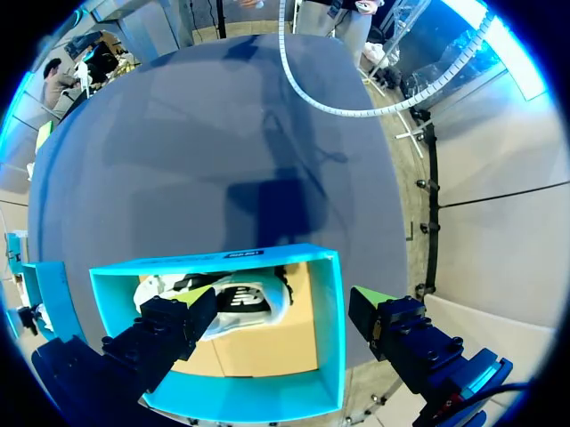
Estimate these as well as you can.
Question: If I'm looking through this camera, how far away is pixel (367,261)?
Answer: 352 mm.

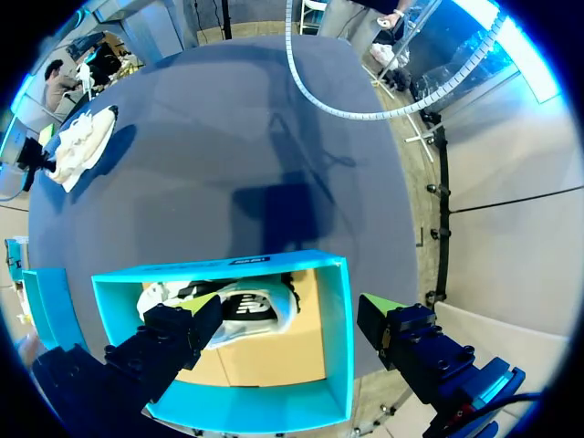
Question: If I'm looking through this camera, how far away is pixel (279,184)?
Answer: 346 mm.

